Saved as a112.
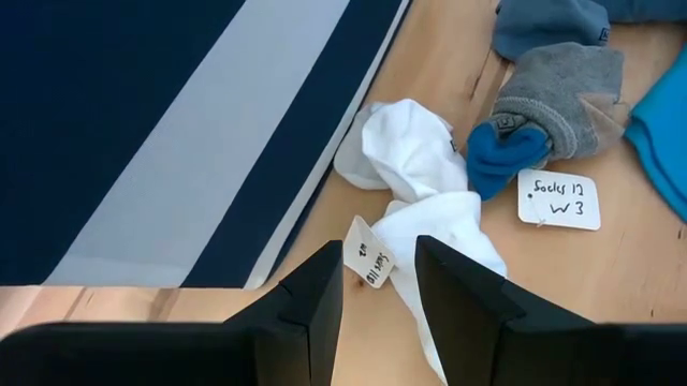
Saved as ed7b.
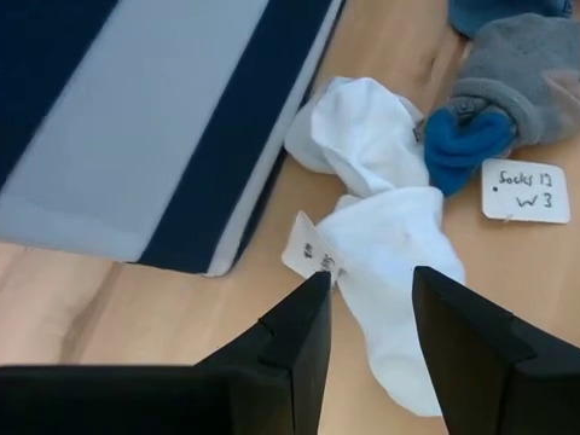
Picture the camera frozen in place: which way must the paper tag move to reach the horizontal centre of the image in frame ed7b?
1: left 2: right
1
